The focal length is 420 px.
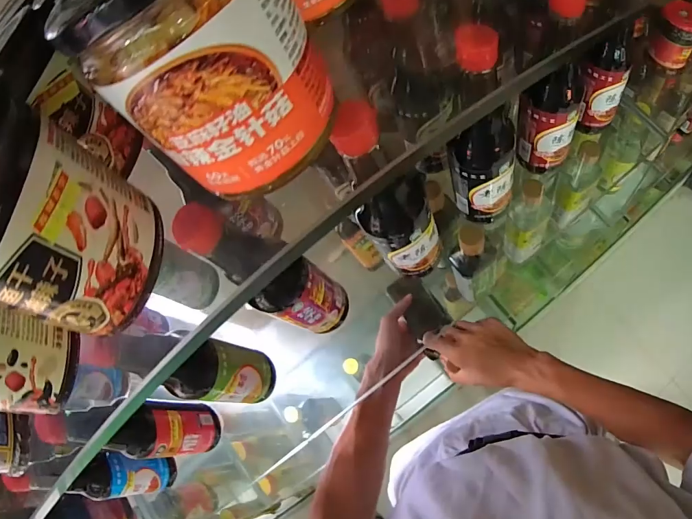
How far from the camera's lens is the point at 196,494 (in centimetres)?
74.0

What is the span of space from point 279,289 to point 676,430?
43.0cm

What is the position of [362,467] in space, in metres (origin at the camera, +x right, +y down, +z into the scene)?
(0.009, 0.243, 0.455)

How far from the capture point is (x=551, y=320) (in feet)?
4.481

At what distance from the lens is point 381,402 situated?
1.741 feet

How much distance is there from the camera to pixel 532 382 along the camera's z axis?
0.434m

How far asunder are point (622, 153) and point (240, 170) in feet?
2.207

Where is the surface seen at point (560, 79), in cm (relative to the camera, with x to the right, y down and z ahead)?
(18.2, -16.6, 31.8)

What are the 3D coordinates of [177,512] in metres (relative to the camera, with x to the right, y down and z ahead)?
(-0.372, 0.486, 0.689)

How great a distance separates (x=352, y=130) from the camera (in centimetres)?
24.3

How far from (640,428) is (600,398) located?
0.059m

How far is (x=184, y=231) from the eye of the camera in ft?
0.837

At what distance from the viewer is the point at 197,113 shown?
108 millimetres

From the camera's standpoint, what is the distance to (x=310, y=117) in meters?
0.137

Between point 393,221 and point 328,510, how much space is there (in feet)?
1.037

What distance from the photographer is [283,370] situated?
1.066m

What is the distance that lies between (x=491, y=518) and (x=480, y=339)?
0.774 ft
